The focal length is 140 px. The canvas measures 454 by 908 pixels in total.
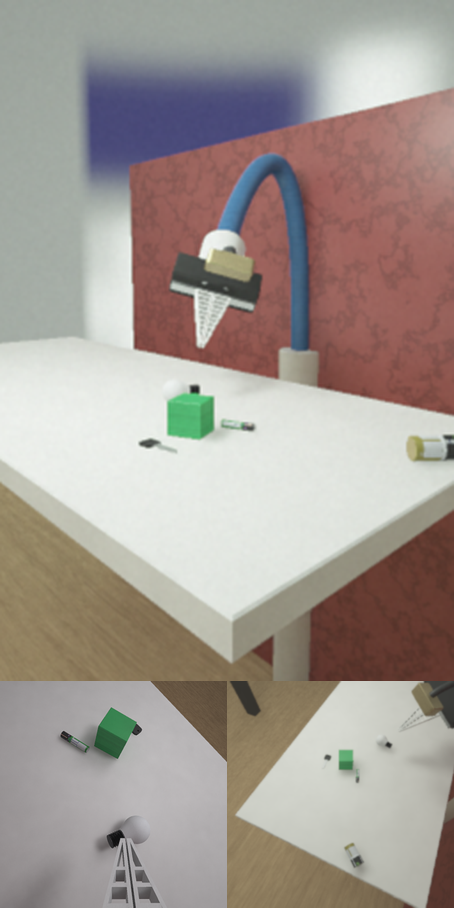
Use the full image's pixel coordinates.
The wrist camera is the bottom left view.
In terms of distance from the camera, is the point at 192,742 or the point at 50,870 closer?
the point at 50,870

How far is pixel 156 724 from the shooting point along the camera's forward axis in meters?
0.277

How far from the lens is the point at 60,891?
0.495 ft

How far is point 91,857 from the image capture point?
0.170m

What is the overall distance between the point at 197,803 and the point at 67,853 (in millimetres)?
217

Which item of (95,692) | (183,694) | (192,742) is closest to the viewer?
(95,692)

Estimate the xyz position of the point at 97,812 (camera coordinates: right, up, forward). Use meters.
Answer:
(-0.022, -0.025, 0.189)

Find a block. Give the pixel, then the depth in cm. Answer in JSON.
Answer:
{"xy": [114, 732], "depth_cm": 18.6}

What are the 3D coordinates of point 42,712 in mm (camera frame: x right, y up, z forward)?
(-110, 126, 216)

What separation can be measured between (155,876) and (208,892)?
0.083 meters

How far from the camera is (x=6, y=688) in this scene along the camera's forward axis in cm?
21.4

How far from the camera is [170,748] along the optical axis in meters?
0.266

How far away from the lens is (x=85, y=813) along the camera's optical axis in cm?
18.5

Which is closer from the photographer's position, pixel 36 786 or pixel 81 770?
pixel 36 786

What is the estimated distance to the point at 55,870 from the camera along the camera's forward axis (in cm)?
15.6

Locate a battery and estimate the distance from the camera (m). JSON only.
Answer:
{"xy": [74, 741], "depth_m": 0.204}

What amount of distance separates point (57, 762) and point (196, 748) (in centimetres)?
26.8

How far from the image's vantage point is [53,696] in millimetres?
232

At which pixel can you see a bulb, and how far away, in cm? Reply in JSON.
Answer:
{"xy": [131, 830], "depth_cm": 16.2}

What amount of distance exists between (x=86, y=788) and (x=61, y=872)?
10.6cm
